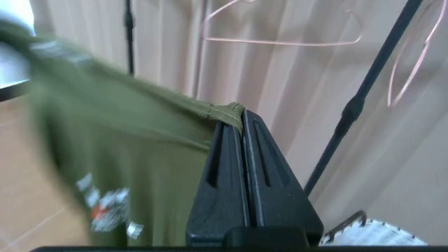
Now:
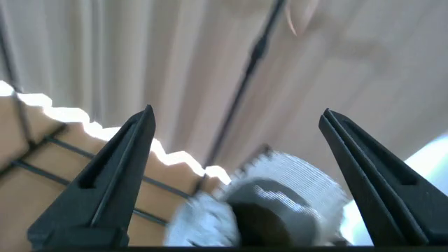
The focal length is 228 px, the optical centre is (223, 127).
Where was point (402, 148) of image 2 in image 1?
out of view
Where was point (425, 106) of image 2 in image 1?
out of view
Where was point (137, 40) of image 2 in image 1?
[228, 94]
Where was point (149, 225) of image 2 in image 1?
out of view
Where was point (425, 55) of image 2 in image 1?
out of view
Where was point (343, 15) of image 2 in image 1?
out of view
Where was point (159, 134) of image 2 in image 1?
hidden
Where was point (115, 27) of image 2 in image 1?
[211, 85]
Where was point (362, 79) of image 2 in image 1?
out of view
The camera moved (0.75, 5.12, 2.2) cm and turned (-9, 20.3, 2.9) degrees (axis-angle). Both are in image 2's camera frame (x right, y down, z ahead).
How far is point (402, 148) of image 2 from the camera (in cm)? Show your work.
Match in image 1: out of view, so can't triangulate
Depth ≈ 87.9 cm
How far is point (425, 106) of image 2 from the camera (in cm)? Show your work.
Match in image 1: out of view, so can't triangulate
Depth ≈ 83.0 cm
